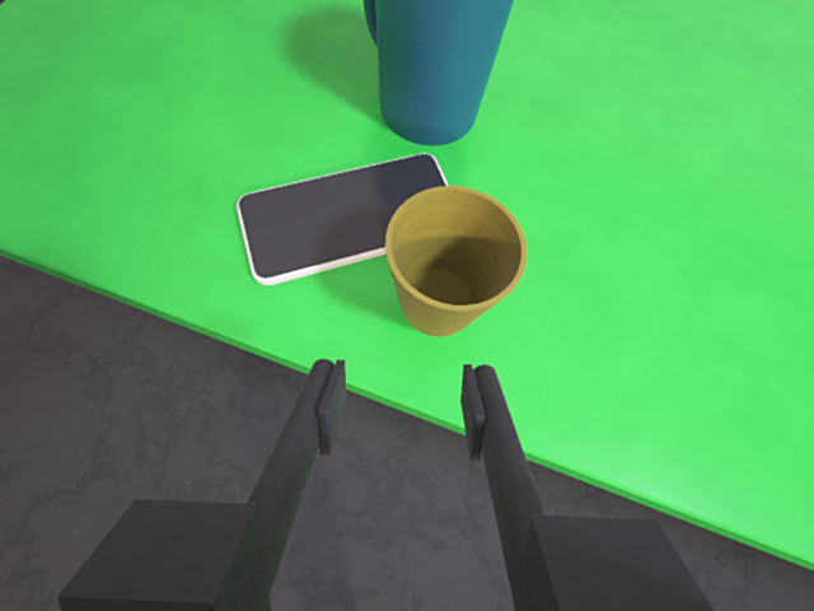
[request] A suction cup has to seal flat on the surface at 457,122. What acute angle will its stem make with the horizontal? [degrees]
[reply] About 3 deg
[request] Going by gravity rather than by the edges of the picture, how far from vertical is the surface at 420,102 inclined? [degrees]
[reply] About 2 deg
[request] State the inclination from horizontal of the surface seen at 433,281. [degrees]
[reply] About 0 deg
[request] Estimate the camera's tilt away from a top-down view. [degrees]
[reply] About 22 deg
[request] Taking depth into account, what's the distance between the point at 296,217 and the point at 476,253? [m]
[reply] About 0.13 meters
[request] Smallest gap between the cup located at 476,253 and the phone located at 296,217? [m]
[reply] About 0.02 meters
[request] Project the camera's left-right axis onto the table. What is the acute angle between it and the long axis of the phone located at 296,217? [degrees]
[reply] About 19 deg
